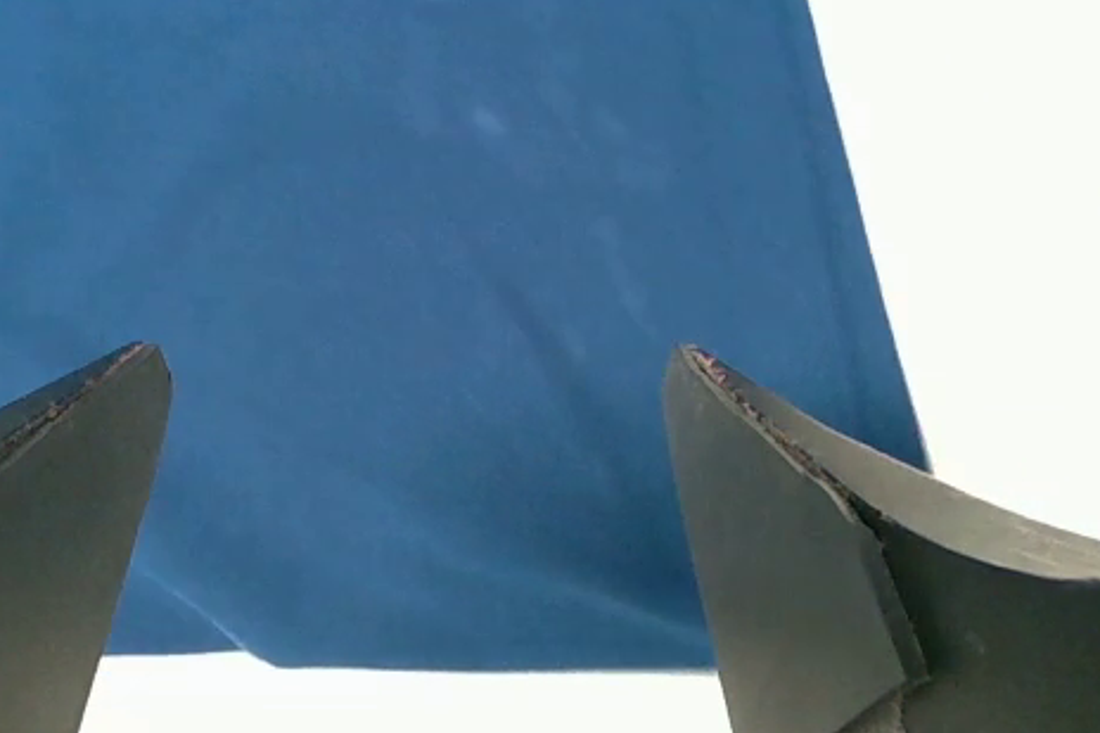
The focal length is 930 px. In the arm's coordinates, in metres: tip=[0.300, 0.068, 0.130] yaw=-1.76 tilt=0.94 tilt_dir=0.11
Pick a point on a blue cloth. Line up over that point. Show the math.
Blue cloth: pixel (340, 41)
Spot straight below the gripper: (589, 328)
Error right in the image ~ -0.077 m
Error up in the image ~ 0.085 m
Image right, in the arm's axes = (cos(yaw), sin(yaw)) = (cos(-1.76), sin(-1.76)) = (-0.188, -0.982)
Image up, in the arm's axes = (-sin(yaw), cos(yaw)) = (0.982, -0.188)
Move = error right * image right + error up * image up = -0.077 * (-0.188, -0.982) + 0.085 * (0.982, -0.188) = (0.098, 0.060) m
Goal = tip + move = (0.300, 0.068) + (0.098, 0.060) = (0.398, 0.128) m
Distance to move = sqrt(0.098**2 + 0.060**2) = 0.115 m
Lined up already (within 0.02 m)? 0.115 >= 0.02, so no
